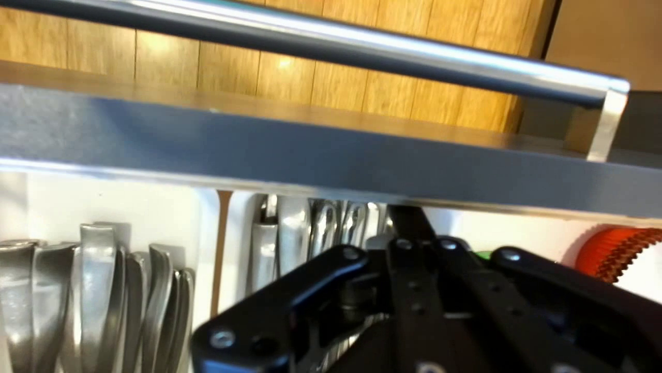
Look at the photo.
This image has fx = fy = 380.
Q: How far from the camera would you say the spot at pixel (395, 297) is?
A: About 9.3 cm
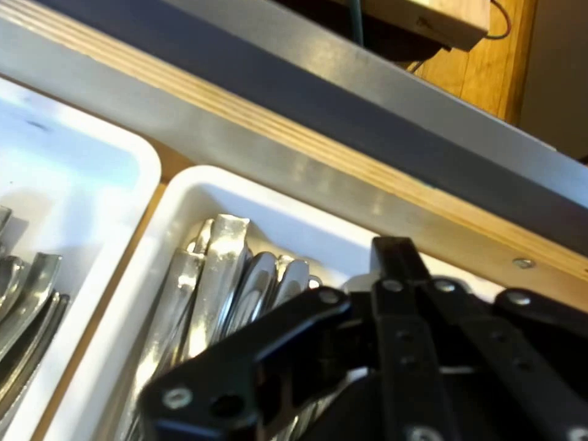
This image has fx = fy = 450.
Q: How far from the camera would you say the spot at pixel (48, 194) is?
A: About 22.7 cm
